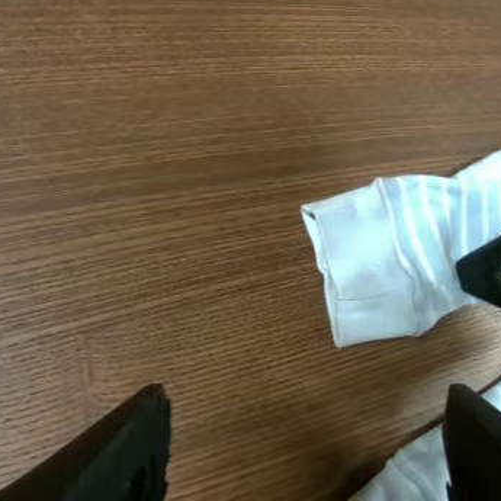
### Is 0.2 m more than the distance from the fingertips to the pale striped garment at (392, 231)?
yep

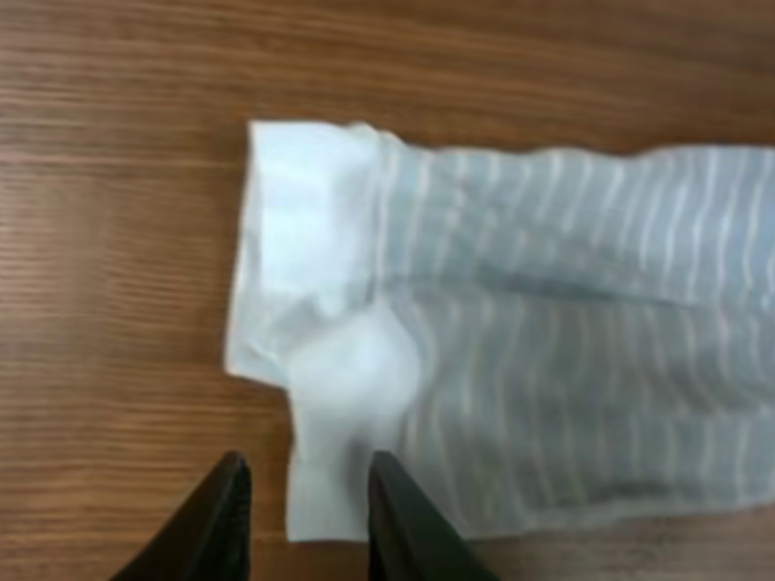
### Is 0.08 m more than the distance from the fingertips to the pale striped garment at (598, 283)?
nope

